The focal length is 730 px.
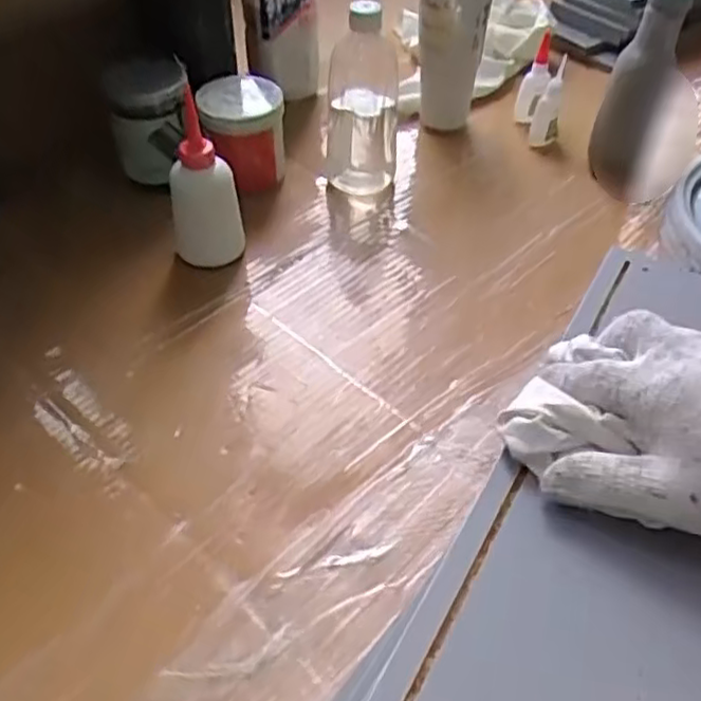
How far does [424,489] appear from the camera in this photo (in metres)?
0.53

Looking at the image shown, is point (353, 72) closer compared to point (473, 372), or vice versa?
point (473, 372)

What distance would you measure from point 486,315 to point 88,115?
44.4cm

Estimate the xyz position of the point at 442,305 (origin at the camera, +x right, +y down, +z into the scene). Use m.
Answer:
(0.086, -0.042, 0.680)

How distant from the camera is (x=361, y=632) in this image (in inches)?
17.81

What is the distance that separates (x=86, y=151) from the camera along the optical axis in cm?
73.8

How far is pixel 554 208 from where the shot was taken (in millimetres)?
830

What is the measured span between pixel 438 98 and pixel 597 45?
1.072 ft

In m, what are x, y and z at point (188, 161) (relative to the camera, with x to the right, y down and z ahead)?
(-0.142, -0.166, 0.648)

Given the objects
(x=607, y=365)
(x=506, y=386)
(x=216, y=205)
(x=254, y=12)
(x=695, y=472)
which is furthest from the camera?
(x=254, y=12)

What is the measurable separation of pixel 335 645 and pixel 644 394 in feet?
0.80

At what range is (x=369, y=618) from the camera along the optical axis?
0.46 meters

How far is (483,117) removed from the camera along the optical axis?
0.97 metres

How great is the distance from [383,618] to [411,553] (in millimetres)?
50

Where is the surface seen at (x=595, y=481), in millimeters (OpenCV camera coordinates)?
(117, 63, 343)

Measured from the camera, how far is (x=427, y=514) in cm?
51.3

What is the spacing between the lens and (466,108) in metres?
0.98

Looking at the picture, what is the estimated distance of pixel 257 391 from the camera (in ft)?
1.96

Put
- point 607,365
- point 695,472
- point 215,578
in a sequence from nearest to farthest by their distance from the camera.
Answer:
point 695,472, point 607,365, point 215,578

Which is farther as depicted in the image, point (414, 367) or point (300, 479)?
point (414, 367)

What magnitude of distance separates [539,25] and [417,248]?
0.50 metres

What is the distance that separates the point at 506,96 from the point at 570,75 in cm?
13.8

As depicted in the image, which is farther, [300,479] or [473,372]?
[473,372]
